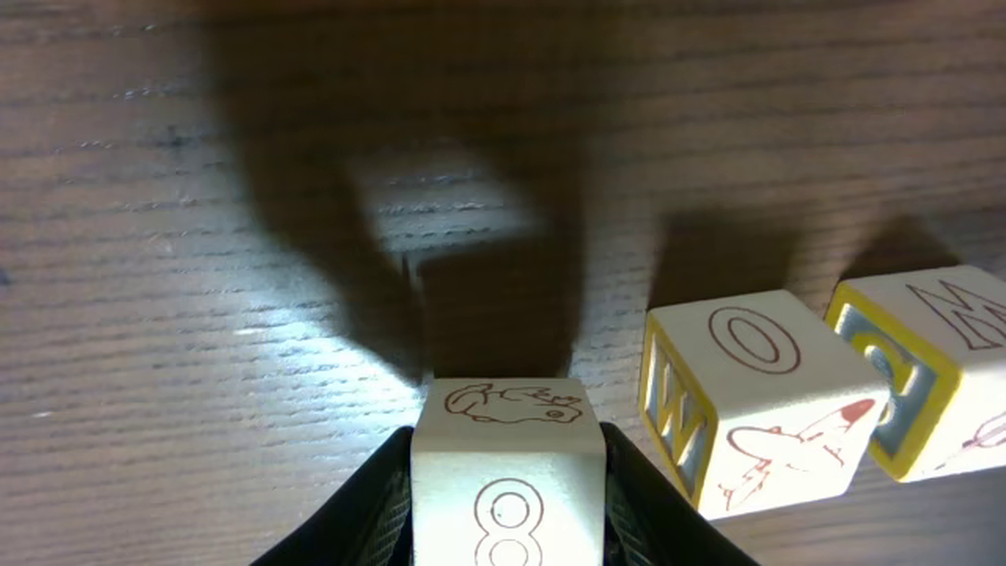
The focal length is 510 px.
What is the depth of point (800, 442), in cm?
8.7
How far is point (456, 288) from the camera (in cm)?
9.8
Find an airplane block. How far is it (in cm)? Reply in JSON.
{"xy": [763, 400], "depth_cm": 8.3}
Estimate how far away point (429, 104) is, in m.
0.08
